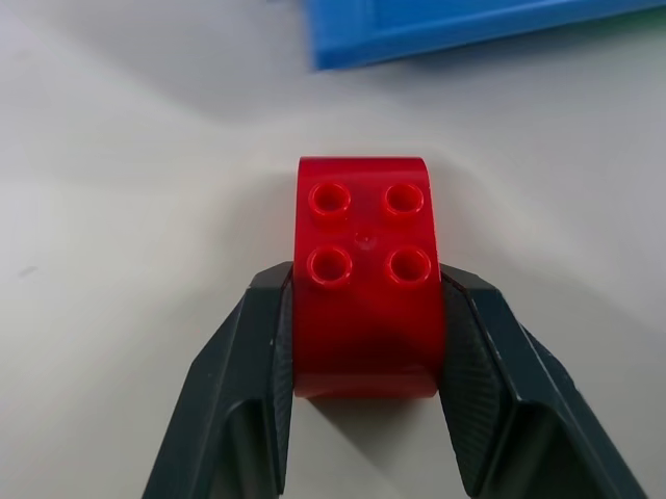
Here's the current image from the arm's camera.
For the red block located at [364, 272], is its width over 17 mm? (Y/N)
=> Y
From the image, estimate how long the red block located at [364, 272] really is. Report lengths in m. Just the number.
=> 0.055
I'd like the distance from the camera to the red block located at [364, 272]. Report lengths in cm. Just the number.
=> 8.5
